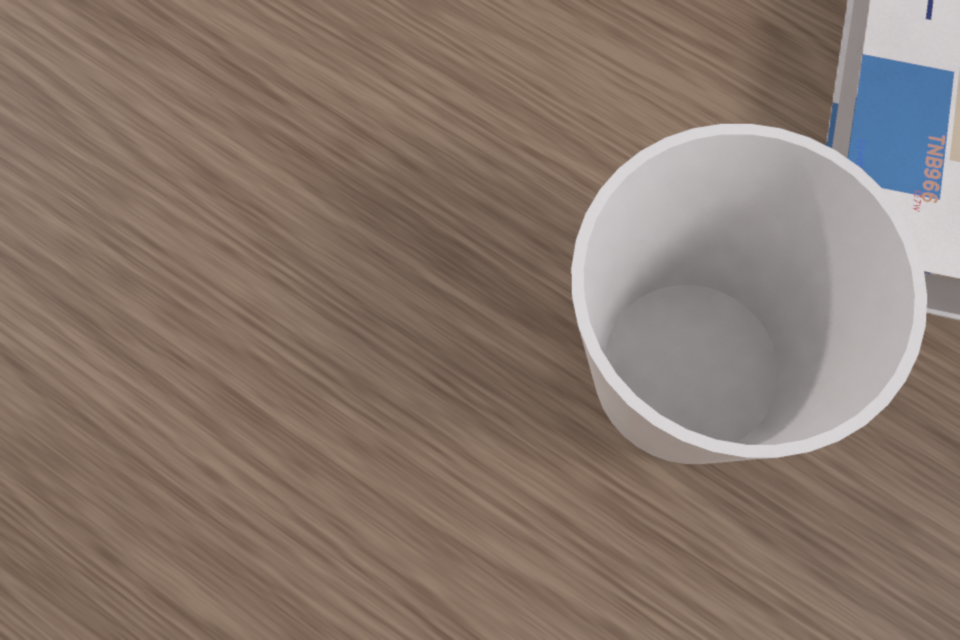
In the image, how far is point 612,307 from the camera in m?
0.33

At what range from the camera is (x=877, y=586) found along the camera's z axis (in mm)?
327

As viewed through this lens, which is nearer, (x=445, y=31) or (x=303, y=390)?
(x=303, y=390)

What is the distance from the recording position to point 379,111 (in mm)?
377

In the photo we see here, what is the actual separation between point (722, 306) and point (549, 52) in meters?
0.11

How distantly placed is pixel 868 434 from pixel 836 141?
10.0 centimetres

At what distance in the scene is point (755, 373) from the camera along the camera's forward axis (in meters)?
0.34

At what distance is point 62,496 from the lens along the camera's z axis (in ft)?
1.10

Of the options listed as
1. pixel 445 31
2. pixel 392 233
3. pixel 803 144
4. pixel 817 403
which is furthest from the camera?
pixel 445 31

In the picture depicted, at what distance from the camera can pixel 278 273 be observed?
35.9 cm

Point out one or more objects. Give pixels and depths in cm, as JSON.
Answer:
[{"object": "cup", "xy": [745, 296], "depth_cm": 34.5}]

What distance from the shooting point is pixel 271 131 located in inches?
14.75

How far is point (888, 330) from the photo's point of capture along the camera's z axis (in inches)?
10.83

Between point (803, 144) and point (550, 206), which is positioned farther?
point (550, 206)

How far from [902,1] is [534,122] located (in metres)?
0.13

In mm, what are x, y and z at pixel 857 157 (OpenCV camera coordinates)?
(117, -50, 334)

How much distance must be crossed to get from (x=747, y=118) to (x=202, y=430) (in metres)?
0.21

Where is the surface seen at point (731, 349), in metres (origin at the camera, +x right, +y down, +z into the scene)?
(0.081, 0.009, 0.345)
